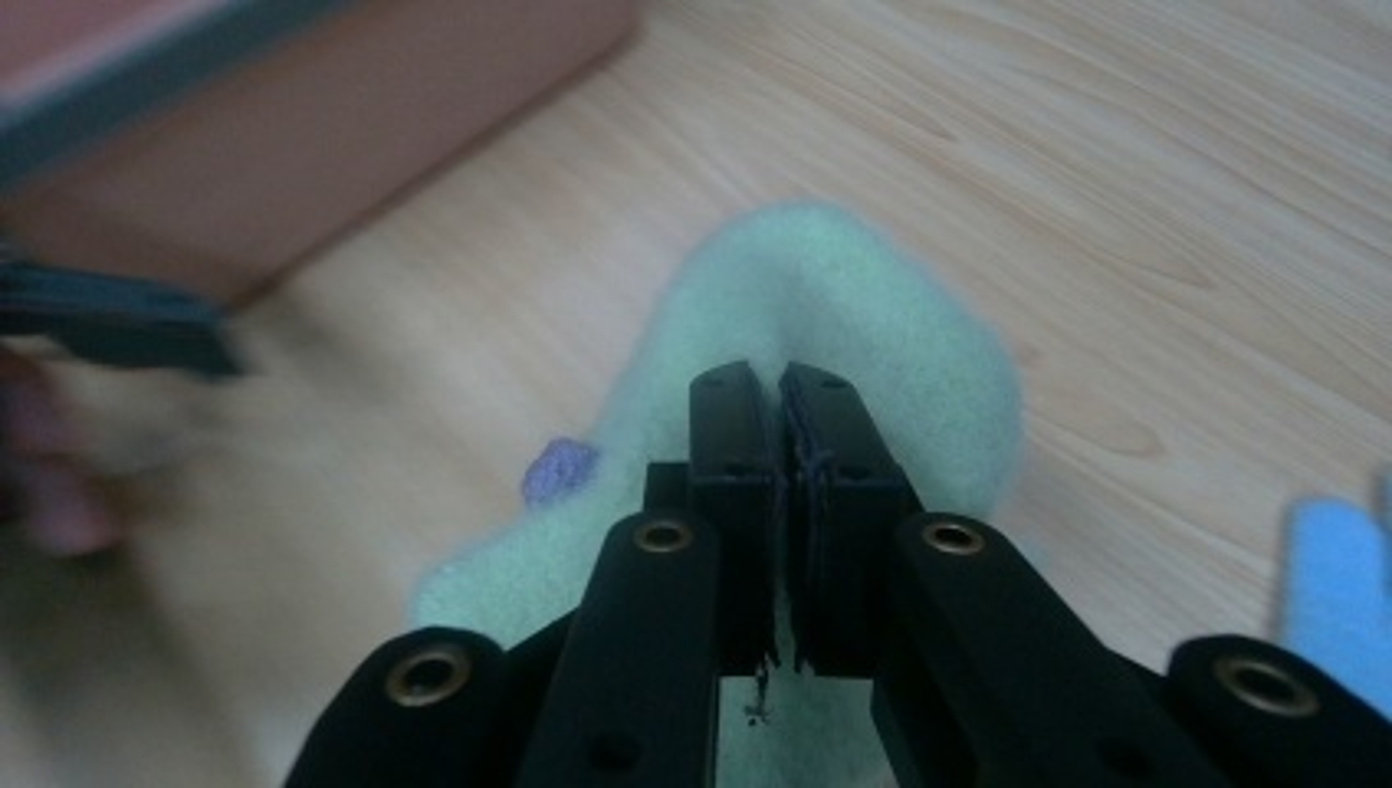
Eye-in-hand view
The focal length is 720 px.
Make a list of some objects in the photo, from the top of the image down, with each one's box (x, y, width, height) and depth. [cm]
pink box: [0, 0, 637, 302], 19.4 cm
blue cloth: [1284, 499, 108, 220], 17.5 cm

